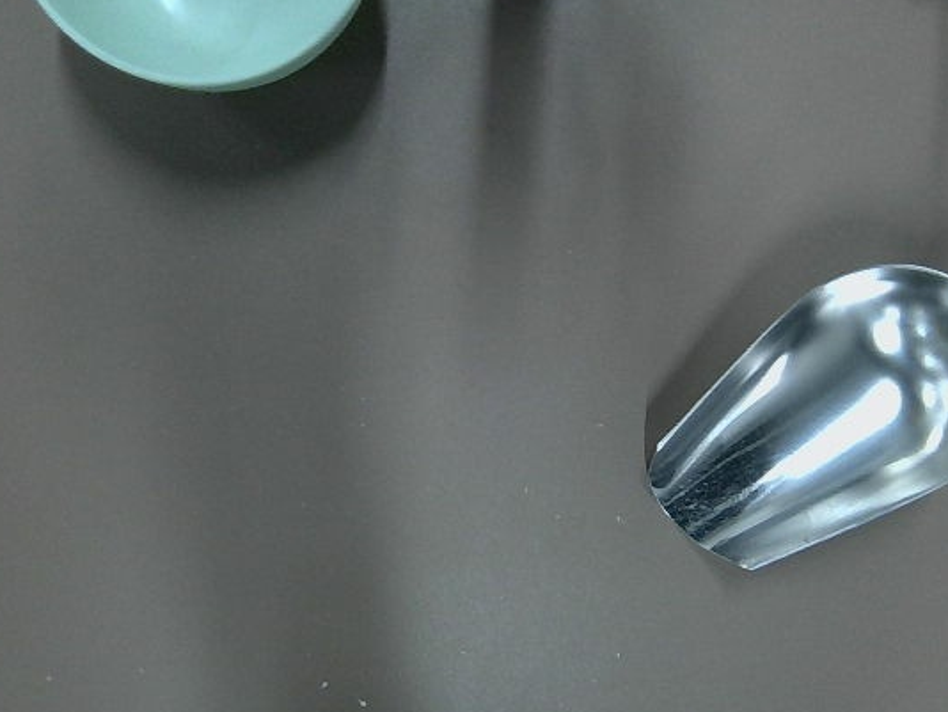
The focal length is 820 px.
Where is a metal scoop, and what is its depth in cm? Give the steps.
Pixel: (874, 389)
Endpoints: (818, 287), (917, 496)
Span in pixels = √((917 - 818)² + (496 - 287)²) = 231 px
Actual span ≈ 9.9 cm
Distance from the camera = focal length × actual span / span in pixels = 820 × 9.9 / 231 = 35.1 cm
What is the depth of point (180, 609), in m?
0.37
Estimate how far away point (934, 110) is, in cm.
35.8
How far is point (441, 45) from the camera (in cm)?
35.0
